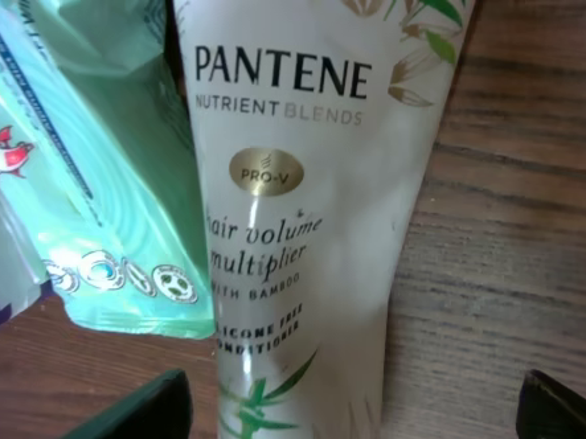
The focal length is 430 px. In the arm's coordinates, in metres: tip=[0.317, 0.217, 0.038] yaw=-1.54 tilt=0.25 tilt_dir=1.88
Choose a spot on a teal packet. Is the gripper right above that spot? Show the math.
Teal packet: pixel (52, 74)
Spot straight below the gripper: (371, 329)
Offset right in the picture ≈ -0.066 m
Offset up in the picture ≈ 0.064 m
Picture right, in the arm's axes = (cos(yaw), sin(yaw)) = (cos(-1.54), sin(-1.54)) = (0.031, -1.000)
Picture up, in the arm's axes = (-sin(yaw), cos(yaw)) = (1.000, 0.031)
Move = offset right * picture right + offset up * picture up = -0.066 * (0.031, -1.000) + 0.064 * (1.000, 0.031) = (0.062, 0.068) m
New position = tip + move = (0.317, 0.217) + (0.062, 0.068) = (0.379, 0.285) m
Length of the move = sqrt(0.062^2 + 0.068^2) = 0.092 m
Lined up (within 0.02 m)? 0.092 >= 0.02, so no
